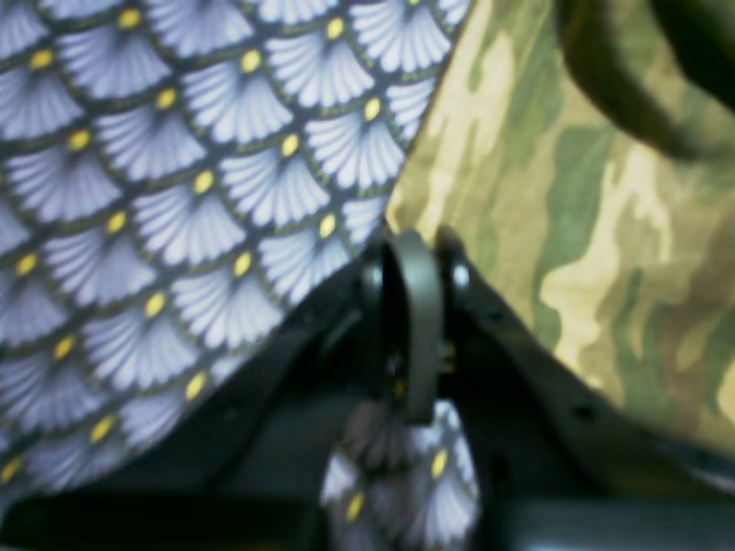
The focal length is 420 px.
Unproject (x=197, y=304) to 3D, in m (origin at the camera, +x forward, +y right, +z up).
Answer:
(0.132, -0.051, -0.009)

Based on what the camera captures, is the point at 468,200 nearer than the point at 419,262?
No

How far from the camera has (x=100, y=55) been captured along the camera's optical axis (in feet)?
0.445

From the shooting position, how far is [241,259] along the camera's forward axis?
13.2cm

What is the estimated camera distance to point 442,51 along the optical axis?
133 millimetres

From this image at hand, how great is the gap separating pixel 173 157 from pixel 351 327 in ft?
0.284

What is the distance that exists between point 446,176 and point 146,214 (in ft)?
0.301

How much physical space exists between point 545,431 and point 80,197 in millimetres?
143

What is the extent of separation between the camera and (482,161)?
0.123 meters

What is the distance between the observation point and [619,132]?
123 mm

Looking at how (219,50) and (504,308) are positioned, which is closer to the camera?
(504,308)

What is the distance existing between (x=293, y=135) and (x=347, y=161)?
1.9 cm

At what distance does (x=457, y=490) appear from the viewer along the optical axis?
12.6 centimetres

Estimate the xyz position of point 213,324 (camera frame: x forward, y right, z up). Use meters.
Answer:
(0.132, -0.047, -0.015)

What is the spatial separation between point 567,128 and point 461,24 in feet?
0.159

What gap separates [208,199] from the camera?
0.133 m

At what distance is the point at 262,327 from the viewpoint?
13.1cm

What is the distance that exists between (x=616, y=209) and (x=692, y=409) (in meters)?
0.064

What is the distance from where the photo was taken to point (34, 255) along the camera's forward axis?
133 mm

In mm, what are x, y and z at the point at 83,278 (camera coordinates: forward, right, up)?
(133, -85, -1)

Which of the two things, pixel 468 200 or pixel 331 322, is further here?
pixel 468 200
